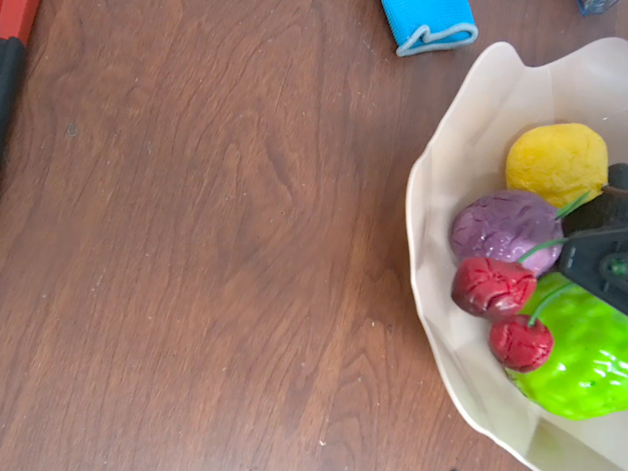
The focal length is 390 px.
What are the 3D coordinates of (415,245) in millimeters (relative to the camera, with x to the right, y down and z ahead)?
(51, 6, 206)

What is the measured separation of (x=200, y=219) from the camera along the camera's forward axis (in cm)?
23.7

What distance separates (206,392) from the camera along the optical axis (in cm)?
21.6

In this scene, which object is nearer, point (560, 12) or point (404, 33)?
point (404, 33)

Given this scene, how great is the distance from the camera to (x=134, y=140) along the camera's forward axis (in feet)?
0.773

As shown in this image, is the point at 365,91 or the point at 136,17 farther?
the point at 365,91

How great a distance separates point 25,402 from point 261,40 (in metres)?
0.245

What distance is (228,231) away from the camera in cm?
24.0

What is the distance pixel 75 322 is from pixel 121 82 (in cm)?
13.5

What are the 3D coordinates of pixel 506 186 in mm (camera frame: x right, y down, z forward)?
(128, -29, 276)

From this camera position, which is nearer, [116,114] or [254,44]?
[116,114]

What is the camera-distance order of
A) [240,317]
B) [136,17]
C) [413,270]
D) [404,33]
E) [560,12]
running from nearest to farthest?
1. [413,270]
2. [240,317]
3. [136,17]
4. [404,33]
5. [560,12]

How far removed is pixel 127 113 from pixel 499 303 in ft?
0.767

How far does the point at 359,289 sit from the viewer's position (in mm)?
256

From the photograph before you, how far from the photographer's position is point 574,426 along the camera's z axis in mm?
238

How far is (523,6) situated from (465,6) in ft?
0.276

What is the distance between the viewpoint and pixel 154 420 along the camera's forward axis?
20.5 centimetres

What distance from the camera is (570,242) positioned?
0.180 m

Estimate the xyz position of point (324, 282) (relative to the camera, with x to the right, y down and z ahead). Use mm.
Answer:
(6, 29, 250)

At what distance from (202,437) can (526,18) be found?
0.390 meters

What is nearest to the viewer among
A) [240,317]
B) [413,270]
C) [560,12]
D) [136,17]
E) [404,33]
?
[413,270]

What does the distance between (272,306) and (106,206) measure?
110 mm

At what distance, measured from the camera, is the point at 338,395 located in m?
0.237
